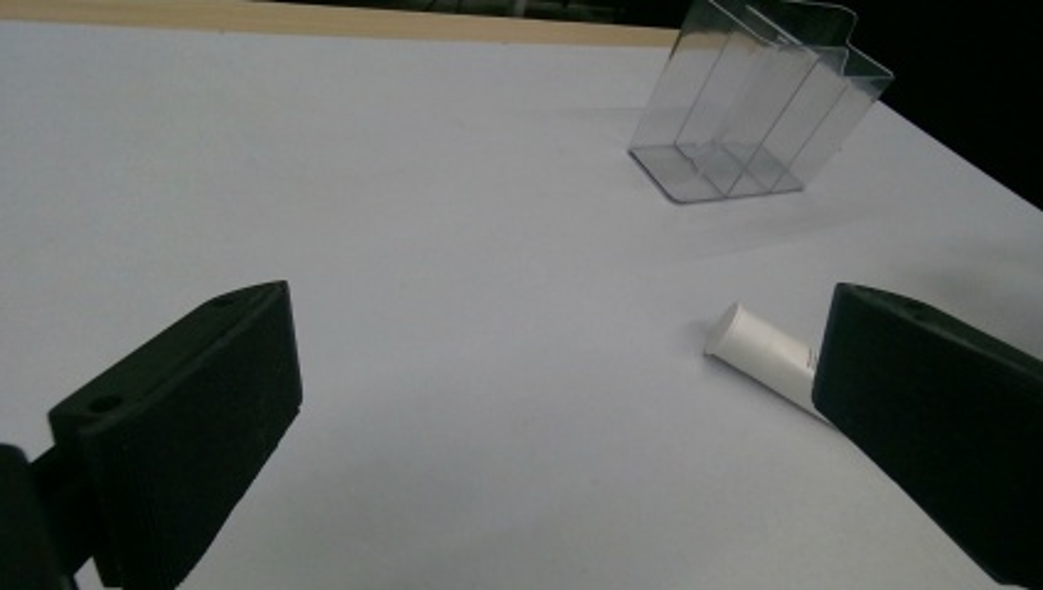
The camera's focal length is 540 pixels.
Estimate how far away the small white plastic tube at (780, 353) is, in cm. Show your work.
Real span: about 2.3 cm
Endpoints: (765, 381), (790, 337)
Span in pixels = sqrt((790 - 765)^2 + (381 - 337)^2) = 51 px
Depth = focal length * real span / span in pixels = 540 * 2.3 / 51 = 24.4 cm
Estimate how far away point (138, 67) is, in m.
0.289
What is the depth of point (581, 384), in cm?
21.9
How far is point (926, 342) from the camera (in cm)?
7.2
